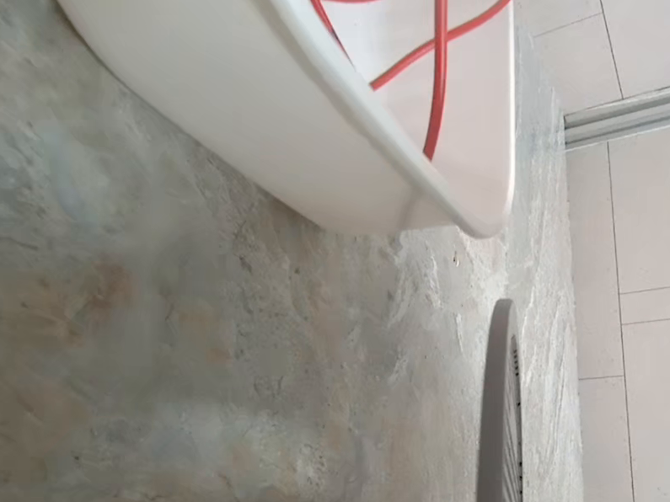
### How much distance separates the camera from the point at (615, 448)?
588 mm

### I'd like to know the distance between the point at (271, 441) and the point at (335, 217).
71 mm

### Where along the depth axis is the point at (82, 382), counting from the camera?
141 mm

